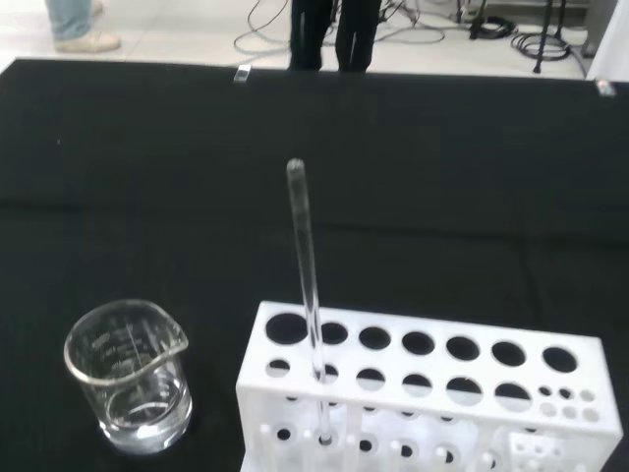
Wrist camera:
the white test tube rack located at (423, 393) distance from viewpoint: 37.0 centimeters
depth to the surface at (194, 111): 78.7 centimeters
